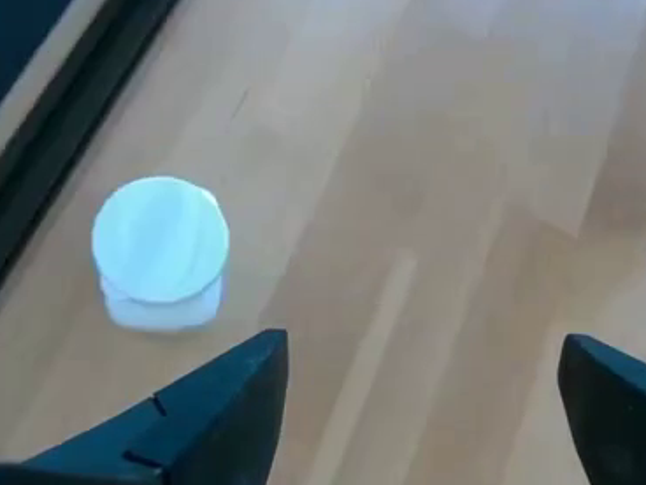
- Could you estimate how far the spot at <100, 44> is from the camera?
- 28.0 cm
- Could you estimate how far the spot at <316, 426> is from the camera?
- 27.0 cm
- Could you estimate how far the spot at <455, 123> is from the camera?
- 32.8 cm
- Could you estimate how far the spot at <467, 297> is from the camera?
- 30.5 cm
- Could you estimate how far the spot at <587, 127> is from the camera?
- 34.9 cm
- Could you estimate how far the spot at <309, 160> is from the camera?
- 30.1 cm
